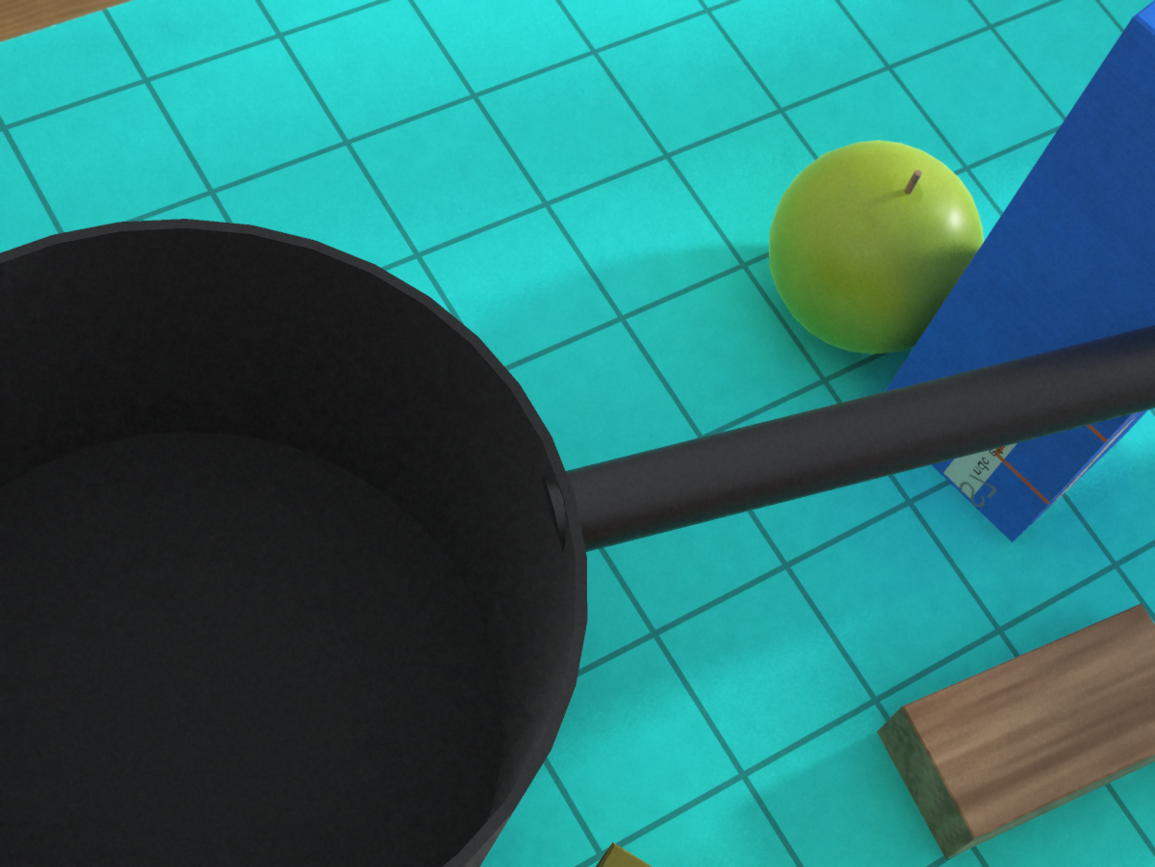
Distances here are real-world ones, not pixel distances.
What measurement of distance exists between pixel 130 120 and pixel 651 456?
26.5cm

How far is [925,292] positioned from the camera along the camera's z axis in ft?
1.952

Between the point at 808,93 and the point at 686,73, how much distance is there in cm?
4.8

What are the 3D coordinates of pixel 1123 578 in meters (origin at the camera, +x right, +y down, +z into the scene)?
(0.186, 0.049, 0.620)

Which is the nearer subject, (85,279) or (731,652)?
(85,279)

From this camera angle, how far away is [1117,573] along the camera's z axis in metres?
0.620

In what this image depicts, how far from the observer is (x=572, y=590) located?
18.10 inches

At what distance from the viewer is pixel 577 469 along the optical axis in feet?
1.563

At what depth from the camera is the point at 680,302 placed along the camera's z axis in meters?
0.641

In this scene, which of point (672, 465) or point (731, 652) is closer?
point (672, 465)

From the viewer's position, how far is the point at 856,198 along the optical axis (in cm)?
59.4

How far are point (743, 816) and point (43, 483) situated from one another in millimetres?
239

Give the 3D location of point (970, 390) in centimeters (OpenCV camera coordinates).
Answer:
(10.4, -1.1, 48.0)

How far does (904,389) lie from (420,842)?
0.193 meters

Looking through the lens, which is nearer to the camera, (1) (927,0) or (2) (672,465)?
(2) (672,465)

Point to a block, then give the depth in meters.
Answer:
(1029, 731), 0.559 meters

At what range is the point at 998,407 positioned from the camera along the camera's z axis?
0.479 metres

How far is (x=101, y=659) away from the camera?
1.772 ft
